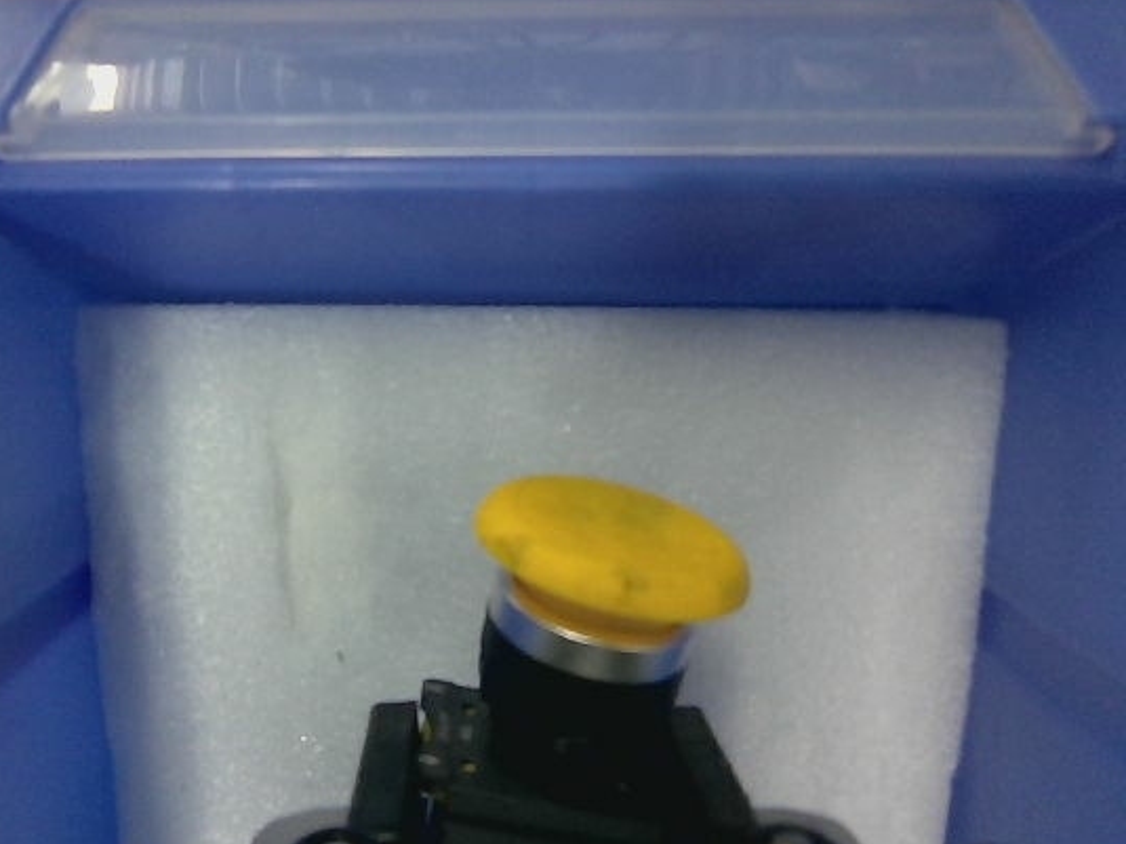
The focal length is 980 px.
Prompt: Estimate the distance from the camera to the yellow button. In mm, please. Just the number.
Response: 133

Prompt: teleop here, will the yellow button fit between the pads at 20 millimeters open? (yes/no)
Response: no

